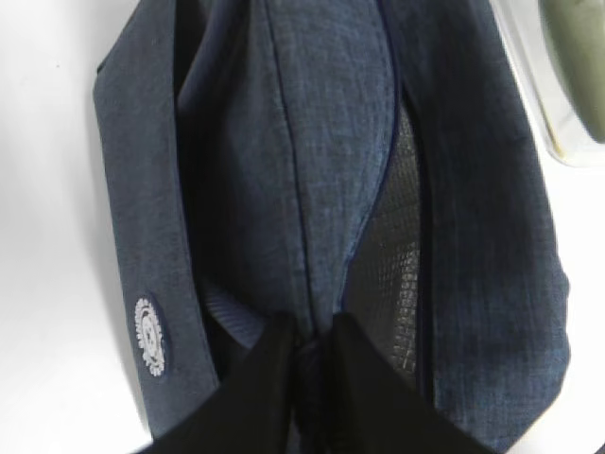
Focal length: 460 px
| range to pixel column 347, row 195 | 4 inches |
| nearer item, pixel column 59, row 425 vs pixel column 359, row 404 | pixel column 359, row 404 |
| pixel column 7, row 208 distance from viewpoint | 10 inches |
| distance from camera to pixel column 34, row 65 | 11 inches |
